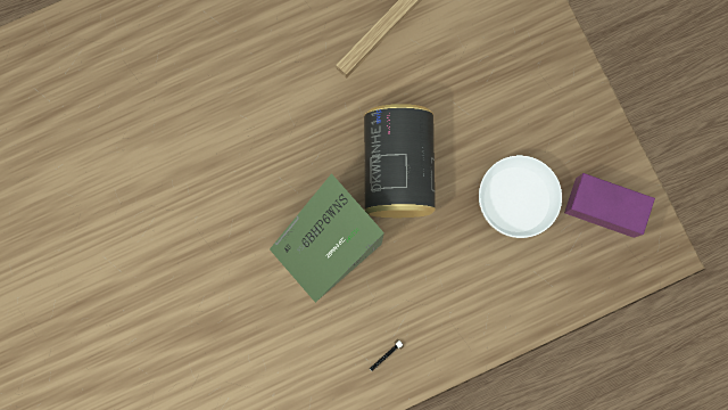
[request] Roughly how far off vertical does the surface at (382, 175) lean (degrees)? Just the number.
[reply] 59
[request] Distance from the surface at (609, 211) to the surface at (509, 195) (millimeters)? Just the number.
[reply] 107
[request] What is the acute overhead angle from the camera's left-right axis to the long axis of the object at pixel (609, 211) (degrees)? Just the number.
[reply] 20
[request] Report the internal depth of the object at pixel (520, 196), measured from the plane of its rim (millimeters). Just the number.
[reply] 23
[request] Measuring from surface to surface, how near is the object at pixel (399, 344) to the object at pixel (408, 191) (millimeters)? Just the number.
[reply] 130
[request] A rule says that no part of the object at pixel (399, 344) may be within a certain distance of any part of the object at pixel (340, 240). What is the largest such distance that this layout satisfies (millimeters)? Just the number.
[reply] 87
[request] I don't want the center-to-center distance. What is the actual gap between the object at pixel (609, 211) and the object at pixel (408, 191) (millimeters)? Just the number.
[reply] 144
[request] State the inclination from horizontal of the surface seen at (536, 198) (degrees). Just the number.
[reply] 0
